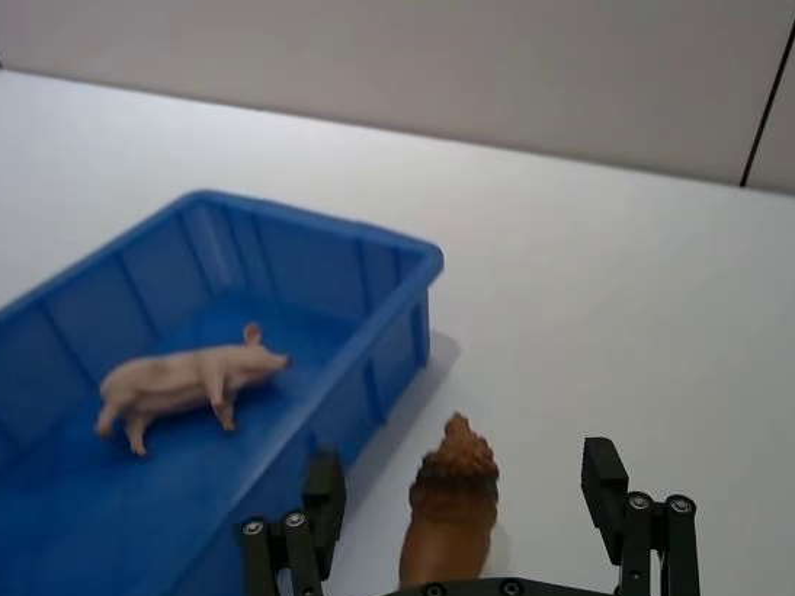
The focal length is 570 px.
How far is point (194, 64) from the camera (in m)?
0.655
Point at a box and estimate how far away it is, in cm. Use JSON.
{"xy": [403, 269], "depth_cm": 31.7}
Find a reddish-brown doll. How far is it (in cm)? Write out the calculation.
Position in the image: (452, 515)
Opposite edges: (408, 497), (497, 510)
Size in pixels = sqrt((497 - 408)^2 + (510 - 497)^2) = 90 px
Real size ≈ 3.3 cm
Distance from the camera = focal length * real size / size in pixels = 570 * 3.3 / 90 = 20.9 cm
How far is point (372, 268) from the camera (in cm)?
32.7
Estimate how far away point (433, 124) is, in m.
0.581
